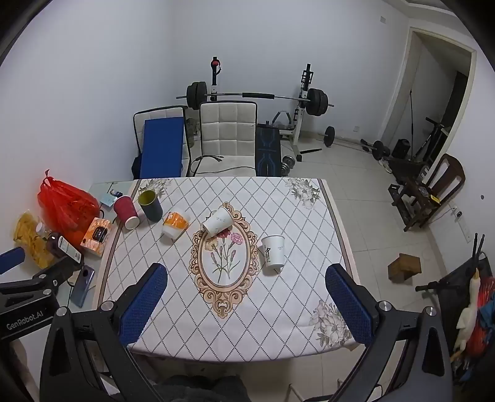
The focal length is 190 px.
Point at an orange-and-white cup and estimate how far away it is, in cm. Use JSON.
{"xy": [176, 222], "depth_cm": 56.8}
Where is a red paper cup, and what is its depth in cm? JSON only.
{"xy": [124, 208], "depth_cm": 58.6}
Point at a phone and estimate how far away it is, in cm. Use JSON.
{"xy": [86, 274], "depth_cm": 47.3}
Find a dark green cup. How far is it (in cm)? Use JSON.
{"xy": [148, 200], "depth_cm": 60.4}
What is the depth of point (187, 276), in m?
0.53
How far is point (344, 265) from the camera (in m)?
0.56
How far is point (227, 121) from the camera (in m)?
1.21
